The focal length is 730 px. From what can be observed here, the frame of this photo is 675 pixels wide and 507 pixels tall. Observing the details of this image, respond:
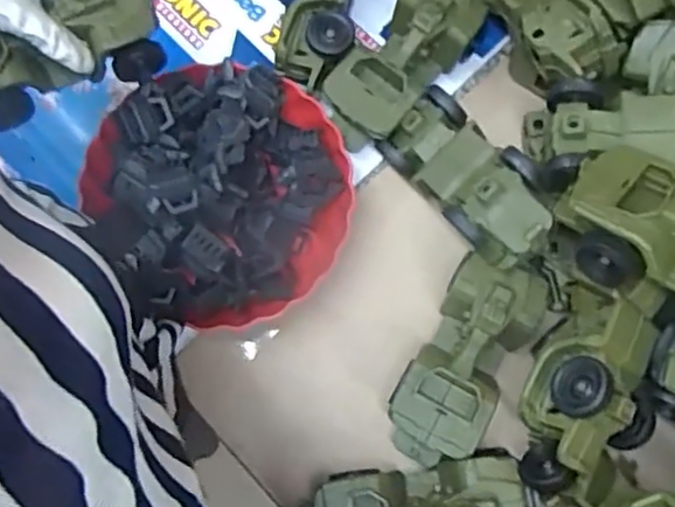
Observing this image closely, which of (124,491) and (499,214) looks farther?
(499,214)

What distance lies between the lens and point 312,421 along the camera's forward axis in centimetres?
67.8

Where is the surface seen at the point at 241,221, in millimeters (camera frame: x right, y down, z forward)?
(-87, -29, 663)

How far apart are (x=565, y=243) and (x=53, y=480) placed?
0.49 meters

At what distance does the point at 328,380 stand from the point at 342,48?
0.31m

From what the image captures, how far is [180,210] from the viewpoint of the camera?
627 mm

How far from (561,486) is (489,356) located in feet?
0.40

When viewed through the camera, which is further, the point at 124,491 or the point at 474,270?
the point at 474,270

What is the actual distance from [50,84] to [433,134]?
32.0 centimetres

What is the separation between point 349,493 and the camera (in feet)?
1.93

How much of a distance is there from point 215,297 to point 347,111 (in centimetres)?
20.3

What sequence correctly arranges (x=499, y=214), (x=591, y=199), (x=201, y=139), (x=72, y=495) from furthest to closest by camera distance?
1. (x=201, y=139)
2. (x=499, y=214)
3. (x=591, y=199)
4. (x=72, y=495)

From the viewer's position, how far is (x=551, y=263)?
2.093 feet

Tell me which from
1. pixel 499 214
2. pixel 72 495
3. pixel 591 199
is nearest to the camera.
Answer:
pixel 72 495

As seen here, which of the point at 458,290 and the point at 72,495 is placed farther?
the point at 458,290

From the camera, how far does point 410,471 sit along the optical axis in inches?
25.31

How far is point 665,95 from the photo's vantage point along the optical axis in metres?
0.56

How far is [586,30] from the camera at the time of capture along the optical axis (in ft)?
1.88

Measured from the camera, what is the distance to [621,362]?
0.55m

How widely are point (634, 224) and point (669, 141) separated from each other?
0.325 ft

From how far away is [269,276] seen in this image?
0.66 metres

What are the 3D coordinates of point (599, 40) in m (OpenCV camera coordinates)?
(0.207, -0.169, 0.576)

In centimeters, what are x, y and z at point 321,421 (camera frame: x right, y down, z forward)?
(-1.5, 15.5, 67.7)
